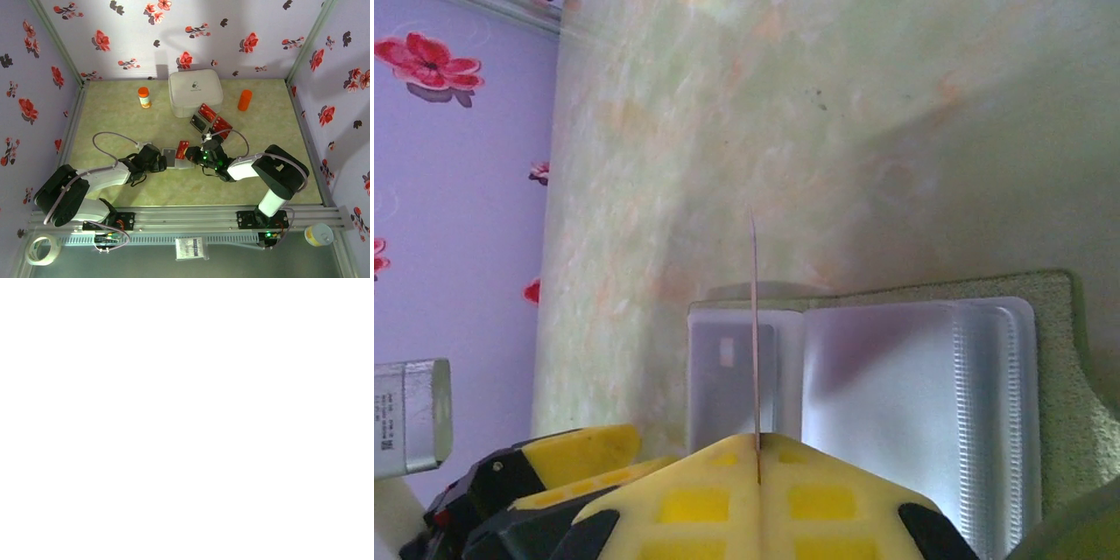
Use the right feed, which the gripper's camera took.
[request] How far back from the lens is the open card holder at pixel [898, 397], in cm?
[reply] About 11.6 cm from the camera.
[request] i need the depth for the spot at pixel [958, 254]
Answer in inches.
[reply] 4.6 in, roughly.
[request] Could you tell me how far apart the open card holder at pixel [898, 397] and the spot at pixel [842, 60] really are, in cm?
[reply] It comes to 11.5 cm.
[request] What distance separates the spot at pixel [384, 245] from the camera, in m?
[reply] The camera is 0.551 m from the spot at pixel [384, 245].
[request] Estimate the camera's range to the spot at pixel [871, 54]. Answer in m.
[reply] About 0.147 m from the camera.
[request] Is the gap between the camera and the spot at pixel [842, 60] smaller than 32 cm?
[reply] Yes.
